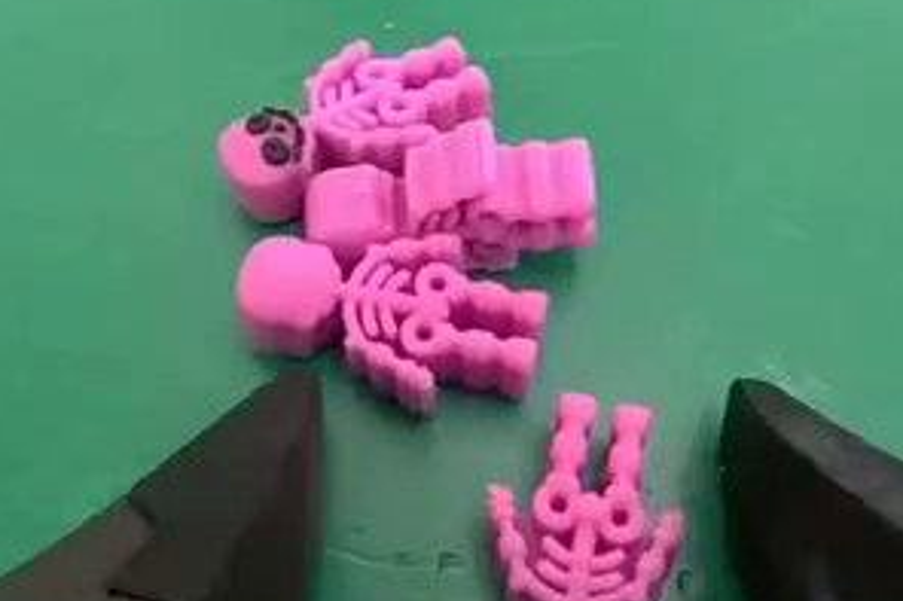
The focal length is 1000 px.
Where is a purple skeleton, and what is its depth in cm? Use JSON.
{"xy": [584, 553], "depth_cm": 9.7}
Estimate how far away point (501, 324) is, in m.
0.105
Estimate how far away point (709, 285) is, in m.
0.113
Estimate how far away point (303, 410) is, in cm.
9.7
